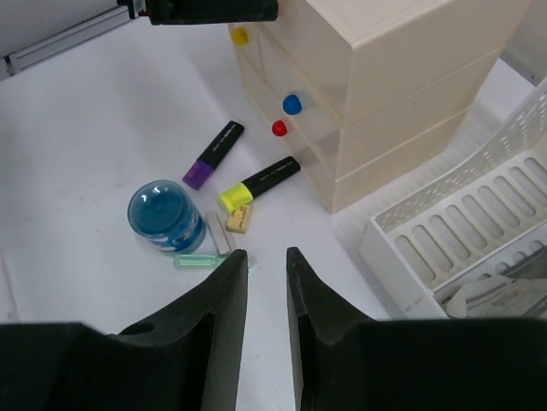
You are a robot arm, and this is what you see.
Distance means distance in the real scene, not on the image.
distance between point (189, 146) and point (223, 225):
126 mm.
point (206, 281) depth value:
108 mm.
extra depth of point (223, 225) over point (404, 114):
124 mm.
